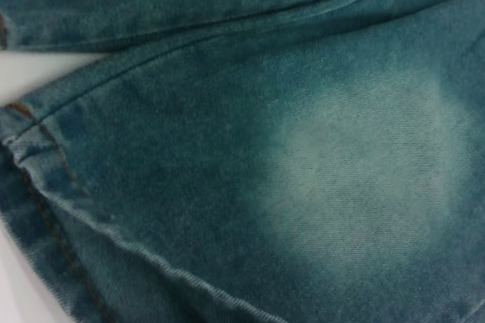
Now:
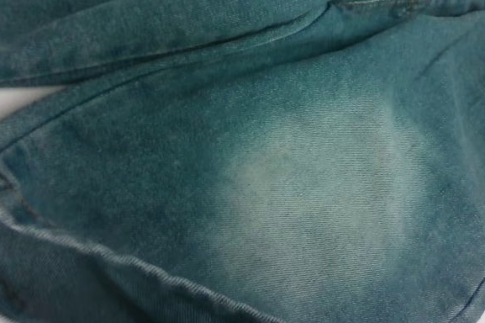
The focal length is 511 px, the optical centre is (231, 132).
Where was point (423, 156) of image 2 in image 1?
[468, 132]
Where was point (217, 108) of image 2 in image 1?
[268, 76]
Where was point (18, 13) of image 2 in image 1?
out of view
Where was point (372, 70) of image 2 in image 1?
[420, 44]
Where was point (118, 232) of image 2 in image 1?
[175, 188]
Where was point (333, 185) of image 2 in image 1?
[379, 156]
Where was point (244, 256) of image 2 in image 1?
[292, 219]
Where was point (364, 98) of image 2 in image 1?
[411, 72]
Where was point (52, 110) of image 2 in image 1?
[115, 70]
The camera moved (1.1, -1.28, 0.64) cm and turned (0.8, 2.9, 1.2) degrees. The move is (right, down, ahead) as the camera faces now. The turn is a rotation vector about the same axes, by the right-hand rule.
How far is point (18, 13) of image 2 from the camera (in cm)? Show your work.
In image 1: out of view, so can't triangulate
Depth by eye ≈ 20.8 cm
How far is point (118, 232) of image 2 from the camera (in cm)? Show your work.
In image 1: (175, 188)
Lens distortion: small
Without the rotation = (175, 188) rotated by (-0.8, -2.9, -1.2) degrees = (150, 197)
Disparity in y = 197 - 232 = -35 px
Pixels from centre = 197 - 132 = 65 px
Depth = (focal length × move down - pixels from centre × move ahead) / disparity = (511 × (-1.28) - 65 × 0.64) / (-35) = (-654.08 - 41.6) / (-35) = -695.68 / (-35) = 19.9 cm
